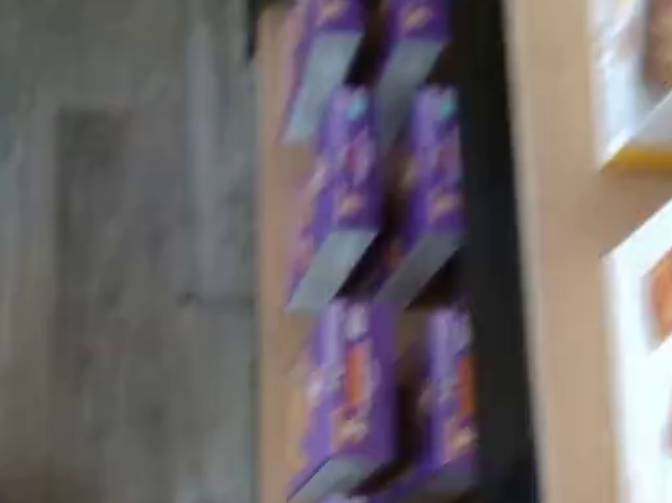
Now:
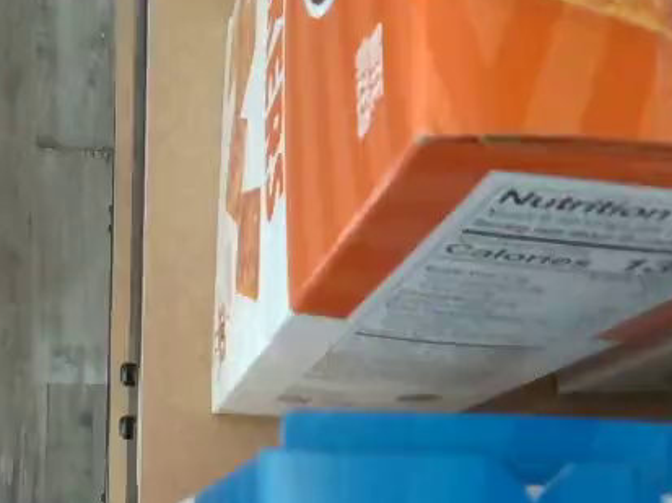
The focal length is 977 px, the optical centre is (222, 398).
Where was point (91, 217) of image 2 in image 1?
[232, 371]
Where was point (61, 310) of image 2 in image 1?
[203, 463]
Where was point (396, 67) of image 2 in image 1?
out of view
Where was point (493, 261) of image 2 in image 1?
out of view
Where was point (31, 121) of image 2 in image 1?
[173, 280]
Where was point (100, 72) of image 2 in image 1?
[237, 233]
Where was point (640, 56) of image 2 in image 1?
out of view
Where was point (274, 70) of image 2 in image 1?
out of view
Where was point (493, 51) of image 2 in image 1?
out of view
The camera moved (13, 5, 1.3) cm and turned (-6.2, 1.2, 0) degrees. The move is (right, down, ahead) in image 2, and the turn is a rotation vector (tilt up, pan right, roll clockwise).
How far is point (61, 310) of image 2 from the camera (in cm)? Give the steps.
Same point in image 1: (203, 463)
Lens distortion: small
Without the rotation = (203, 463) rotated by (6.2, -1.2, 0) degrees = (183, 357)
Disparity in x = 183 − 61 = 122 px
Pixels from centre = 183 − 222 = -39 px
Depth = (focal length × move right − pixels from centre × move ahead) / disparity = (977 × 13 − (-39) × 1.3) / 122 = (12701 − (-50.7)) / 122 = 12751.7 / 122 = 104.5 cm
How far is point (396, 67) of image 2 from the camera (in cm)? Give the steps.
Same point in image 1: out of view, so can't triangulate
Estimated depth ≈ 12.5 cm
